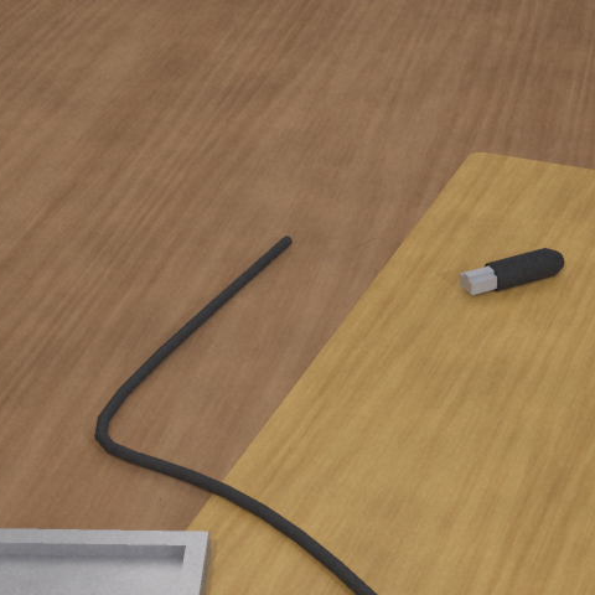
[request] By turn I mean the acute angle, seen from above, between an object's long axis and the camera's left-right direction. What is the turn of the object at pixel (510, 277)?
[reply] 26°
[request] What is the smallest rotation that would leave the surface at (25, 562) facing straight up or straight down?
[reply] 0°
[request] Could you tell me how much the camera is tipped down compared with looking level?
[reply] 30°
